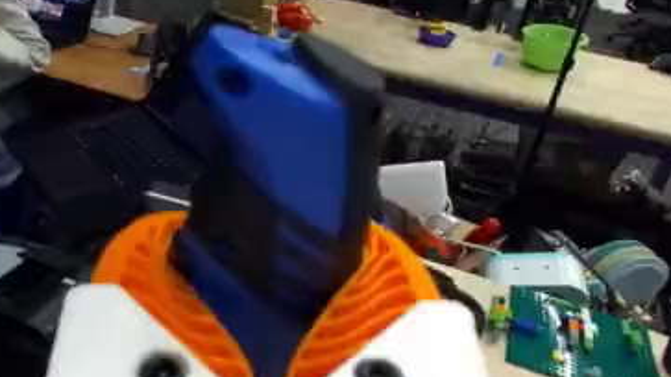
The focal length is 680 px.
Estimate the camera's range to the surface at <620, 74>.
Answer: 2.689 m
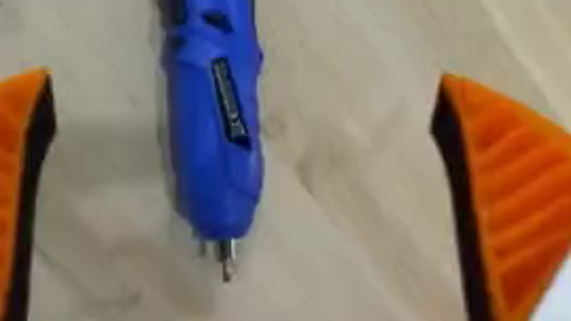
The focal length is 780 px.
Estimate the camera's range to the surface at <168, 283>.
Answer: 0.463 m
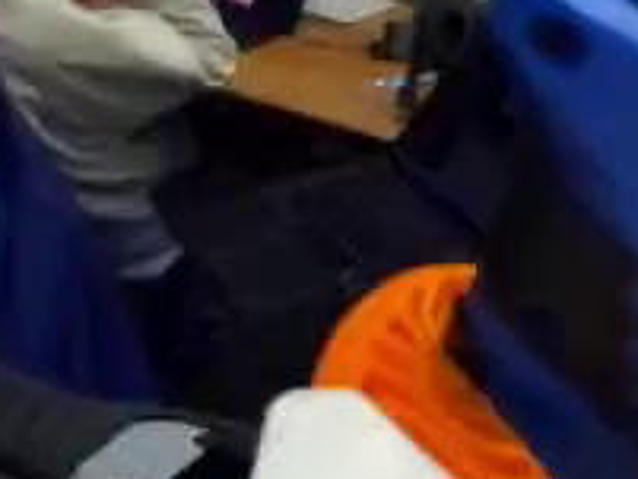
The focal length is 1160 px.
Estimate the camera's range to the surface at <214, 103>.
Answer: 1.776 m
